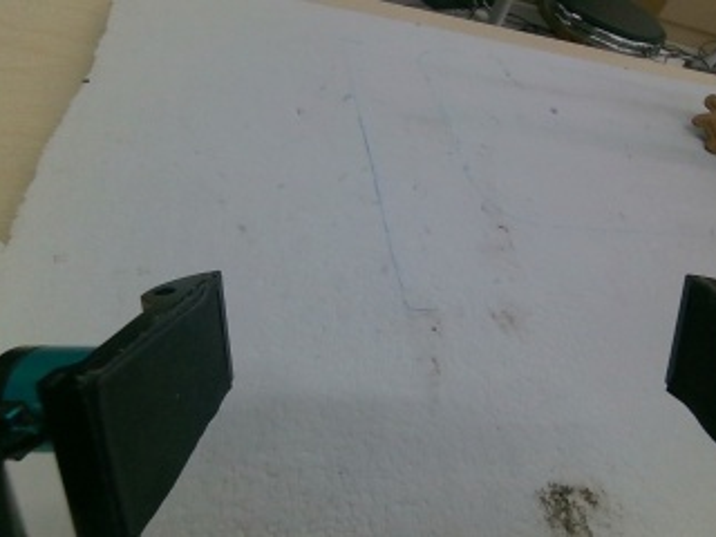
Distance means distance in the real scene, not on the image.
Operator: Next, the distance between point <502, 99> and point <712, 88>.
Robot: 27.2 cm.
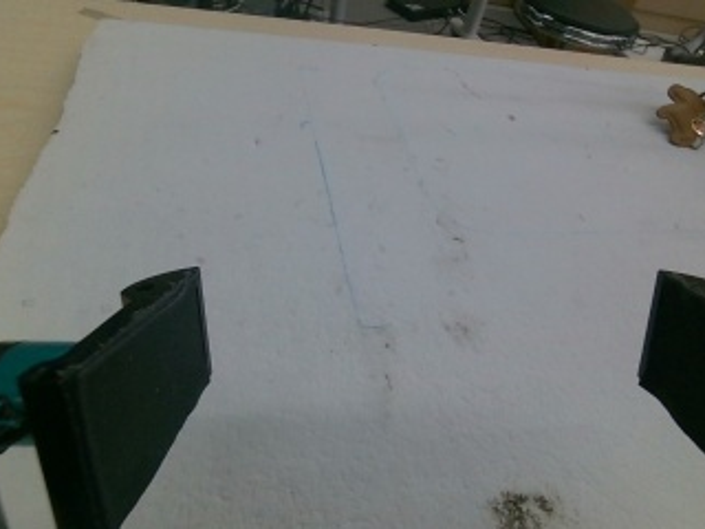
Operator: Next, the distance between point <327, 84> and point <51, 186>.
Robot: 17.6 cm.
